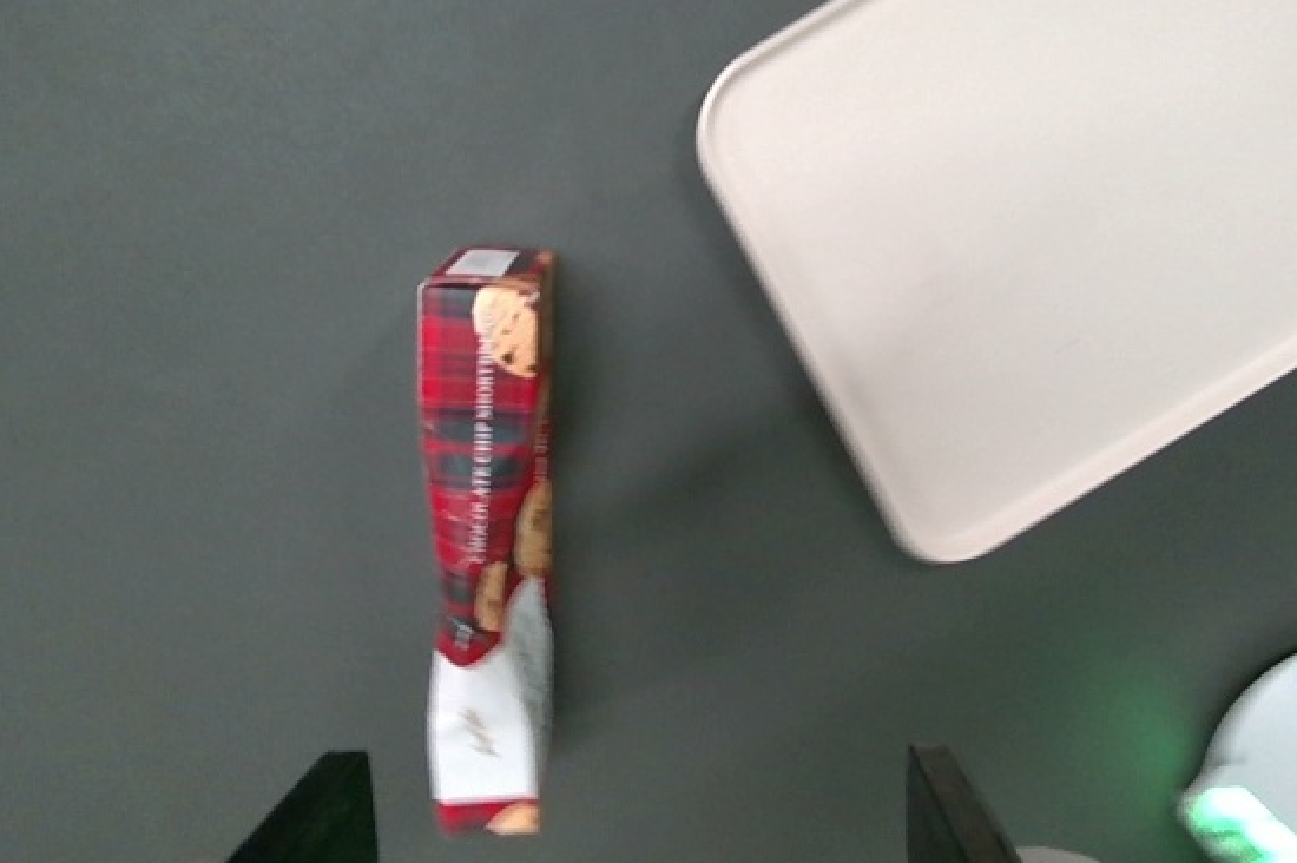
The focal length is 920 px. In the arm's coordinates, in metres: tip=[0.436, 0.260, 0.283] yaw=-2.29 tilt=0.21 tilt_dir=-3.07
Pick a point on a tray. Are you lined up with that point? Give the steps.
Tray: at (1104, 156)
Where the gripper would land: (578, 387)
Offset right in the image ≈ 0.249 m
Offset up in the image ≈ 0.101 m
Image right, in the arm's axes = (cos(yaw), sin(yaw)) = (cos(-2.29), sin(-2.29)) = (-0.659, -0.752)
Image up, in the arm's axes = (-sin(yaw), cos(yaw)) = (0.752, -0.659)
Move = offset right · image right + offset up · image up = 0.249 · (-0.659, -0.752) + 0.101 · (0.752, -0.659) = (-0.088, -0.254) m
Goal = tip + move = (0.436, 0.260) + (-0.088, -0.254) = (0.348, 0.006) m
Length of the move = √((-0.088)² + (-0.254)²) = 0.269 m
Lined up (within 0.02 m)? 0.269 ≥ 0.02, so no
